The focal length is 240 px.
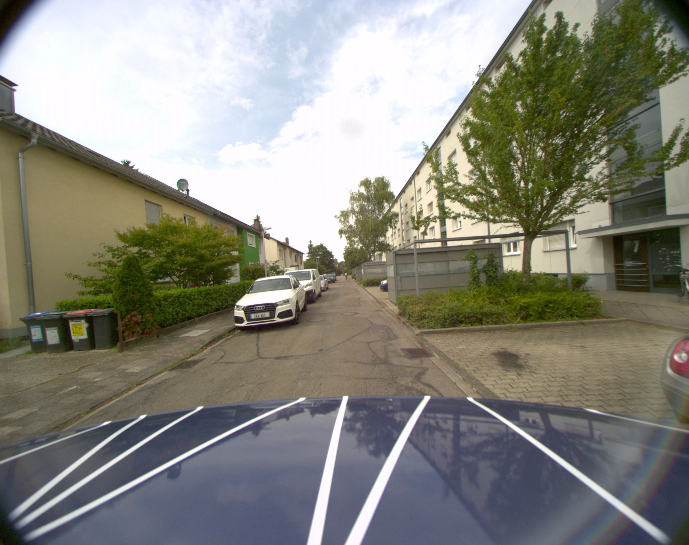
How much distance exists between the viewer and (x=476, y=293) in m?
6.75

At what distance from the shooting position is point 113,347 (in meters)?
5.65

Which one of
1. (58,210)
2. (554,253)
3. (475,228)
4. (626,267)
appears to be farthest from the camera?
(475,228)

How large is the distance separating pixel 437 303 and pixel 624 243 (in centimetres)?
862

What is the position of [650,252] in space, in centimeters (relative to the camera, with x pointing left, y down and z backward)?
(-1060, -78, -841)

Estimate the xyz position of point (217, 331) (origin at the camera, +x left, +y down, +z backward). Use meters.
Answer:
(4.01, 1.77, -7.59)

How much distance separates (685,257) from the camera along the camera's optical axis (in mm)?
7288

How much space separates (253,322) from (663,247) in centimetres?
1561

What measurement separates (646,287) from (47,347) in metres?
17.8

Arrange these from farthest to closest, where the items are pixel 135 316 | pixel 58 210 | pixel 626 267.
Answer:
1. pixel 626 267
2. pixel 58 210
3. pixel 135 316

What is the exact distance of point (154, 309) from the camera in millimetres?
6320

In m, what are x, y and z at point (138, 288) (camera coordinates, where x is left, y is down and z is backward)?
(5.05, 0.33, -5.90)

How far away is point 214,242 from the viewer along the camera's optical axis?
9807 mm

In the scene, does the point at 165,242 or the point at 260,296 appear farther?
the point at 165,242

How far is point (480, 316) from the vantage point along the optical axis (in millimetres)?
5927

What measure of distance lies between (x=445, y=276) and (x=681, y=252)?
6.72m

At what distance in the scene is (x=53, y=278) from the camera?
7.34m

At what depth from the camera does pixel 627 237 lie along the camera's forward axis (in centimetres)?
904

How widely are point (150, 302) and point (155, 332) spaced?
2.82 feet

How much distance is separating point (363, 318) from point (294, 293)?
256cm

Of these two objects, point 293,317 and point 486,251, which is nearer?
point 293,317

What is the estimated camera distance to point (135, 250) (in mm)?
8577

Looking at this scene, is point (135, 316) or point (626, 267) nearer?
point (135, 316)
